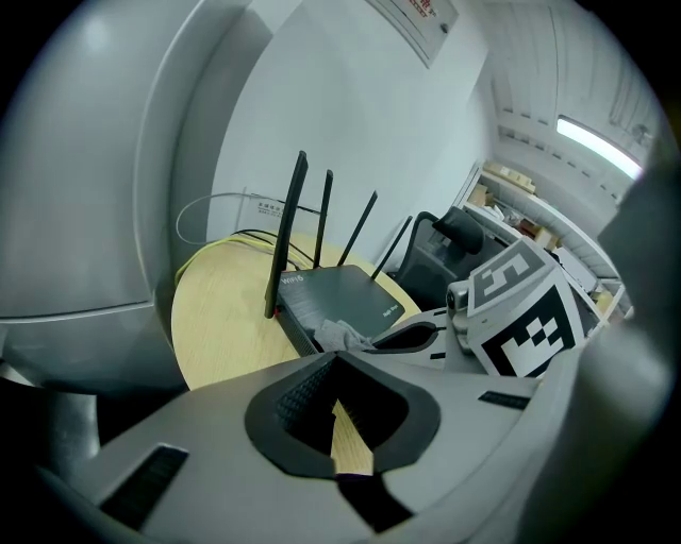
Input: What is the Euclidean distance between the point at column 236, row 351 and the point at column 265, row 287 (centimeters)? Return JSON.
Output: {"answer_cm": 12.9}
Input: Could you estimate how far the point at column 265, row 287 is from the camera (centimeters)? Return JSON.
Output: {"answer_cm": 27.6}
Input: Depth ordering question: the point at column 347, row 248 in front of the point at column 383, row 338 relative to the camera? Return JSON.
Output: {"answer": false}
Input: Please estimate how far the point at column 383, row 338 lies from the point at column 451, row 262. Use centimeters. Return JSON.
Output: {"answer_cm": 98.0}
Input: If you measured straight from the point at column 347, row 248 to the point at column 377, row 139 with a ruler, what would you get (centimeters)? Return JSON.
Output: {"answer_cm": 48.1}
Input: How far does the camera sit from the point at column 377, row 139 (centimeters)? Return JSON.
Output: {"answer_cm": 51.0}
Input: Order the point at column 282, row 162 and the point at column 451, row 262 by distance to the camera: which is closest? Return JSON.
Output: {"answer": "point at column 282, row 162"}
